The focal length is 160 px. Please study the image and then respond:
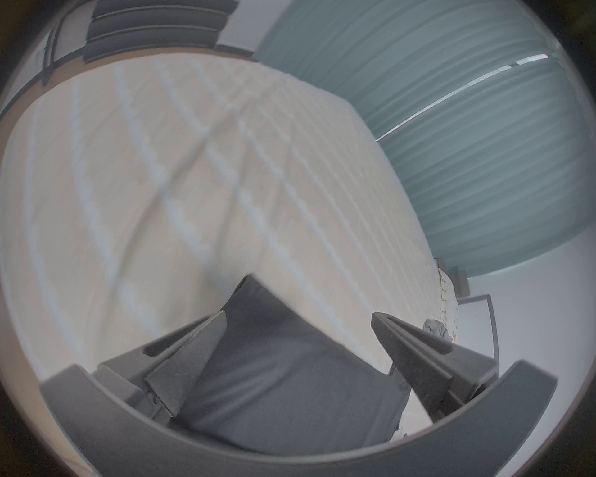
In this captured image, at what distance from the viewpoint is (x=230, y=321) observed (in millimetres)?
134

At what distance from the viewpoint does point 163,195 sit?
12.8 cm

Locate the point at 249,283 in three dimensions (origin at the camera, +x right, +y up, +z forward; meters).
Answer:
(-0.047, -0.045, 0.154)

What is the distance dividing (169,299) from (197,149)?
0.17 meters

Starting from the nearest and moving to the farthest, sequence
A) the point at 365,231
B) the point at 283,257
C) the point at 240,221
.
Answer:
the point at 240,221
the point at 283,257
the point at 365,231

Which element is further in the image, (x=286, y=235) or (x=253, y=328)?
(x=286, y=235)

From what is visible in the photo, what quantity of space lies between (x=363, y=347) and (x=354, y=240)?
205 mm

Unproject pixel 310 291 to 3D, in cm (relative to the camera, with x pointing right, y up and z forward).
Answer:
(1.9, -7.1, 21.1)

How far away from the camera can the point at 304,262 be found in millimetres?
219

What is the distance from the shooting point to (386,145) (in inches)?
43.16

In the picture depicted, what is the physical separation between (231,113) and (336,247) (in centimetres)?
28.5

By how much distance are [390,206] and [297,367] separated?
61.8 cm

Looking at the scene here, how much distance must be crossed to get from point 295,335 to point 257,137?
0.943ft

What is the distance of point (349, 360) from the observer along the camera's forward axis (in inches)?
8.18

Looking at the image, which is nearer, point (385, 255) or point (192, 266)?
point (192, 266)

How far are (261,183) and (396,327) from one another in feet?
0.69

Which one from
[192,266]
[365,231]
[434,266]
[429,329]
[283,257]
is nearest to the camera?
[192,266]

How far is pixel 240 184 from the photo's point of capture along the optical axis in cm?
18.8

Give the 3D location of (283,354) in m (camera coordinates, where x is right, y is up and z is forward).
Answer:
(-0.015, -0.127, 0.153)

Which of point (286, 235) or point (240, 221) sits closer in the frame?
point (240, 221)

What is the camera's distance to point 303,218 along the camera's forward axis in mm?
241

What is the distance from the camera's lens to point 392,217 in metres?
0.54

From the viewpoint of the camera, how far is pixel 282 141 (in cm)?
26.7
